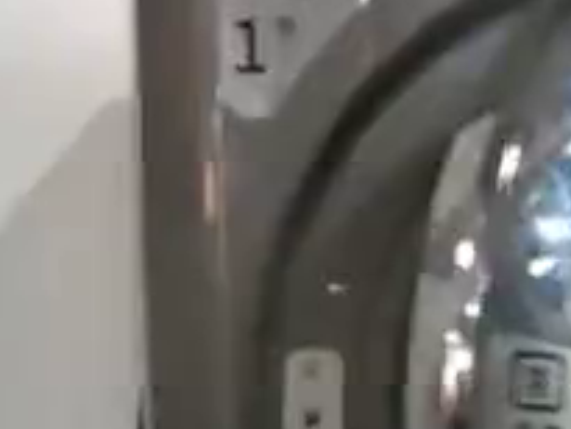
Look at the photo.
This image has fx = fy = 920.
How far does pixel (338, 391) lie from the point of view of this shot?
54.3 cm

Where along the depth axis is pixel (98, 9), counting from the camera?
125.5 cm

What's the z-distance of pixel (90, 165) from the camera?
121.7 cm

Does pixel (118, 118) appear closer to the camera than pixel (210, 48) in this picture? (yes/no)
no

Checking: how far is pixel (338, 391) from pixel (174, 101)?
19.6 cm

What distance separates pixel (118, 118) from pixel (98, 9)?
14.8 cm

